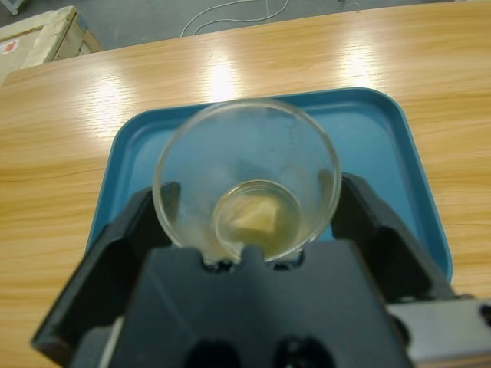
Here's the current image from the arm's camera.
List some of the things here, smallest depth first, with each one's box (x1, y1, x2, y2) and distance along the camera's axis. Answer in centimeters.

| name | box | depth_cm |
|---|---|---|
| blue tray | [88, 88, 452, 281] | 18.2 |
| wooden crate | [0, 6, 102, 84] | 61.2 |

